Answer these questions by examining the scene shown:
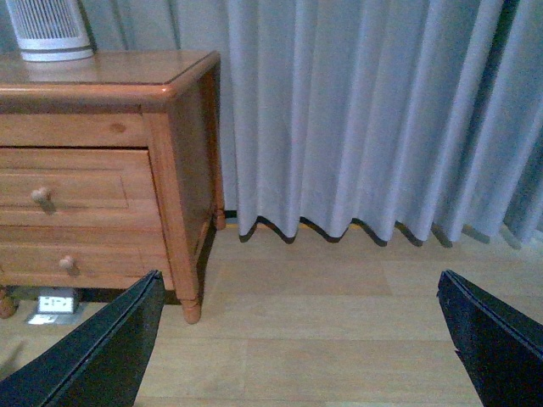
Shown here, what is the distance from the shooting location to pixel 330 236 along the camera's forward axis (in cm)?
101.0

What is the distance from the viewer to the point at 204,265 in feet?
2.95

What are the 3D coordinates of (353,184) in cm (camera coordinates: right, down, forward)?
(21.7, -6.1, 89.7)

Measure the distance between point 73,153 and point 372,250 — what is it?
766mm

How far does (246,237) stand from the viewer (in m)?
1.00

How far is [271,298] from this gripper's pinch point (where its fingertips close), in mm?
730

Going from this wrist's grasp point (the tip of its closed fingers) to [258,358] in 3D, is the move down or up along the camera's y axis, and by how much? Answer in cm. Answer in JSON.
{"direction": "down", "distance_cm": 27.8}

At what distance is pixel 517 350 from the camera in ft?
0.24

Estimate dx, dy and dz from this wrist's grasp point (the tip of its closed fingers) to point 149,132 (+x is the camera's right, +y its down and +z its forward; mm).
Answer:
(-184, -130, 385)

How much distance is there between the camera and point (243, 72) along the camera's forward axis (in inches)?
30.02

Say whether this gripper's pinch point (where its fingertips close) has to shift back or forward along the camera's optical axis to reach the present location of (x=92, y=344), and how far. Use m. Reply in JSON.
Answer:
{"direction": "back", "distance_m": 0.031}

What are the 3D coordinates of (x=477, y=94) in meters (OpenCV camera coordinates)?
(0.478, -0.264, 0.779)

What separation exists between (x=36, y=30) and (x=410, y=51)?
75.7 centimetres

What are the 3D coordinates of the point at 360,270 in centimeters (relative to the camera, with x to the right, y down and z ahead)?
(23.2, 16.7, 88.8)

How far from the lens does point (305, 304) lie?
79.1cm

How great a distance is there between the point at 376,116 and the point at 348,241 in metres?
0.36

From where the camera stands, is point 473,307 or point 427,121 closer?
point 473,307

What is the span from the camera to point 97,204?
21.53 inches

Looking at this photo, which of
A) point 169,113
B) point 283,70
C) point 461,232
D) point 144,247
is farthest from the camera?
point 461,232

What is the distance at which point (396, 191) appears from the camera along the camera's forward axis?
0.90 metres

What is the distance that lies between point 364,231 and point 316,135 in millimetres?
350

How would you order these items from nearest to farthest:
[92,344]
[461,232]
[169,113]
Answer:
[92,344], [169,113], [461,232]

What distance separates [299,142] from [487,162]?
492 mm

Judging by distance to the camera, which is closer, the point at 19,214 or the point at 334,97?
the point at 19,214

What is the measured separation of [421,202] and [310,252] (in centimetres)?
32.4

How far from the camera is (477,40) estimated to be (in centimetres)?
67.4

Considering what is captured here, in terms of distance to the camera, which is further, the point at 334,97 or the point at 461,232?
the point at 461,232
